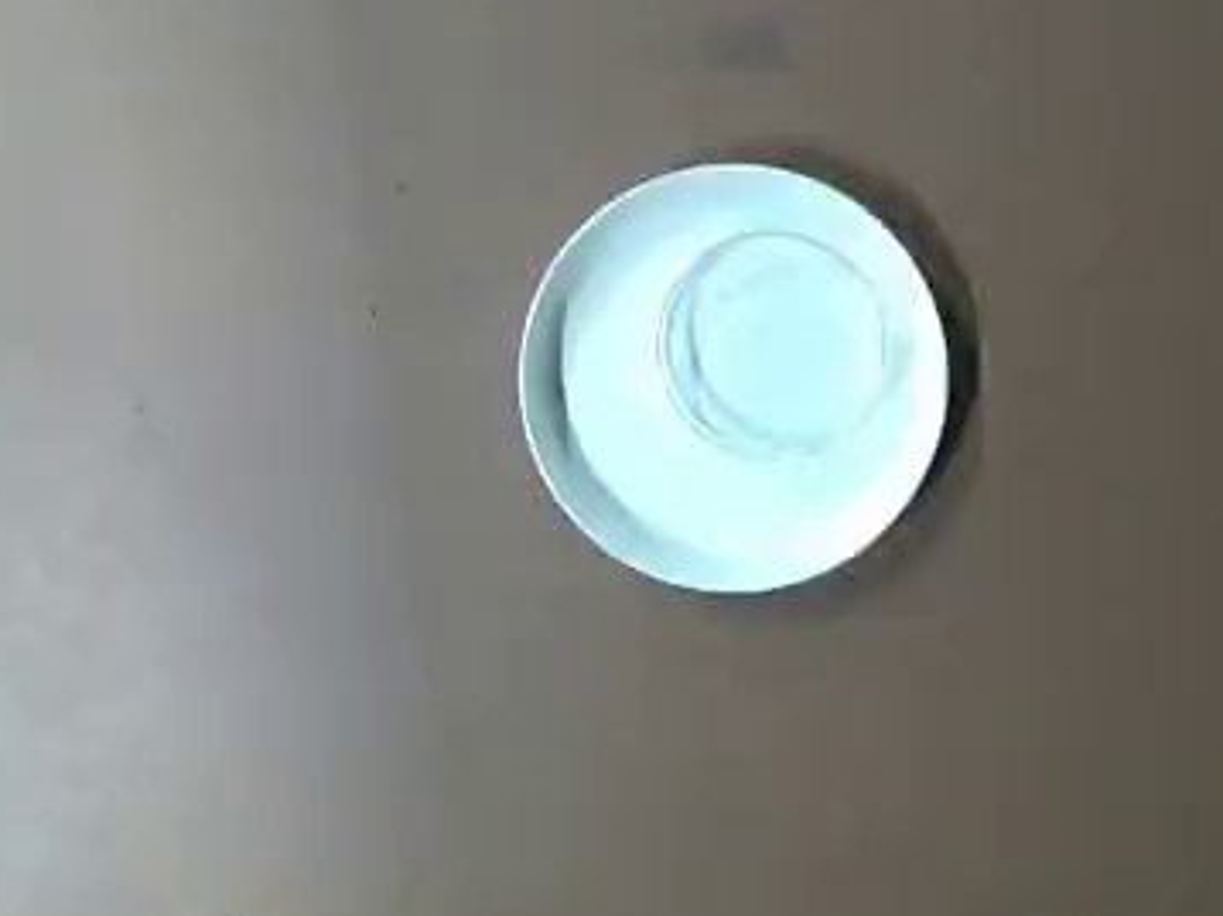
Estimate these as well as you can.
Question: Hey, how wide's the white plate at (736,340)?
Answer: 18.5 centimeters

